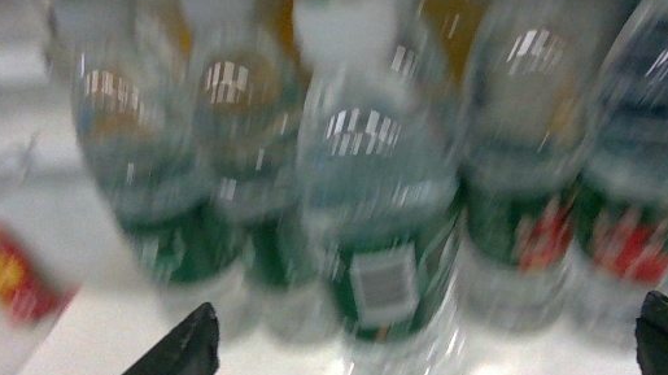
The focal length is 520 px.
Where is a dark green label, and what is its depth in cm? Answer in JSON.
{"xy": [519, 231], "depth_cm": 26.2}
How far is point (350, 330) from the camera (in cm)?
20.0
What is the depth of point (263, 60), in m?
0.237
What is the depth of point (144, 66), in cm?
24.8
